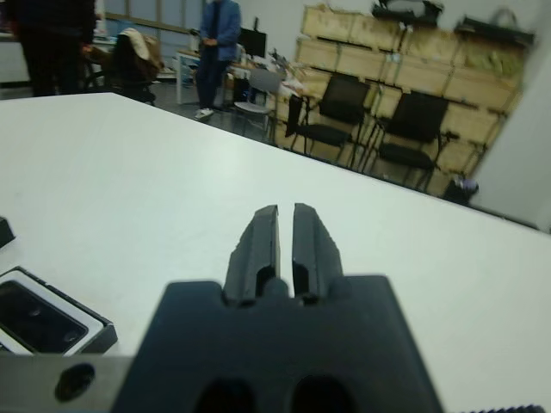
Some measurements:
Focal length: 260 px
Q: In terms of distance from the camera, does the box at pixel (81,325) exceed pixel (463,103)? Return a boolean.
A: False
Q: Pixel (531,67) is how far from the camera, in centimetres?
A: Around 194.0 cm.
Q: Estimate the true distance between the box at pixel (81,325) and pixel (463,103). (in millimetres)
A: Around 2989 mm.
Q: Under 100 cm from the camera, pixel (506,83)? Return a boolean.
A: False
